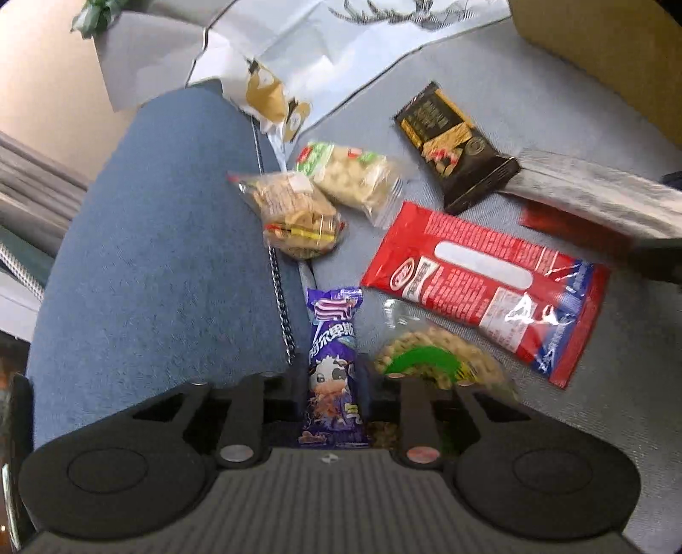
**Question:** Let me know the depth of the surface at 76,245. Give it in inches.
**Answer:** 5.8 in.

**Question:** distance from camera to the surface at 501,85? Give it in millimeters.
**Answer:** 186 mm.

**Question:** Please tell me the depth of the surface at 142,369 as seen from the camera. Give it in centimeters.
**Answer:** 10.6 cm.

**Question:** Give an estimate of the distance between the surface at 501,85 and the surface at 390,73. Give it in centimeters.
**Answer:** 11.8 cm.

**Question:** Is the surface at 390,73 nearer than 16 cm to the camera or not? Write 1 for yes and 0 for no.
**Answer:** 0

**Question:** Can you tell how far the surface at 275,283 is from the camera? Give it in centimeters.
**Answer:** 21.0 cm.

